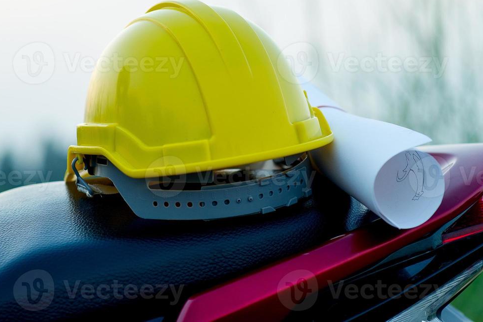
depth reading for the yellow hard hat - 697 mm
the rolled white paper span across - 82 mm
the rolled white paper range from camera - 621 mm
